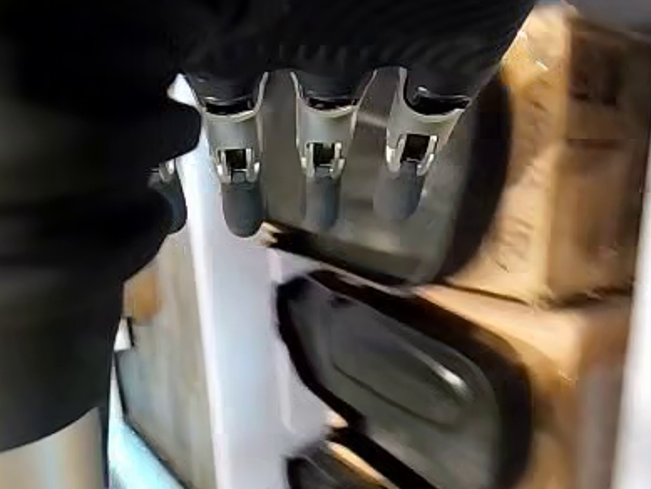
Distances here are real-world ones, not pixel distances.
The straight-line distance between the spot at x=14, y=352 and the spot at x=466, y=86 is 9.1 cm.
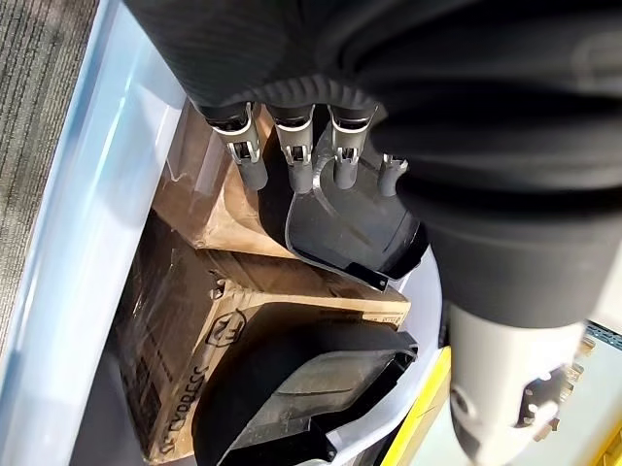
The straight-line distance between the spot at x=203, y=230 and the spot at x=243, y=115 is 14.6 cm.
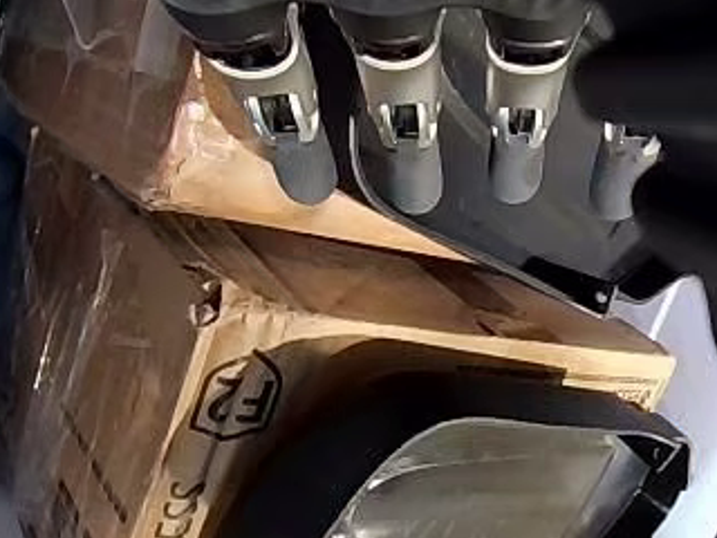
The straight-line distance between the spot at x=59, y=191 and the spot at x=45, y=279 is 4.1 cm.
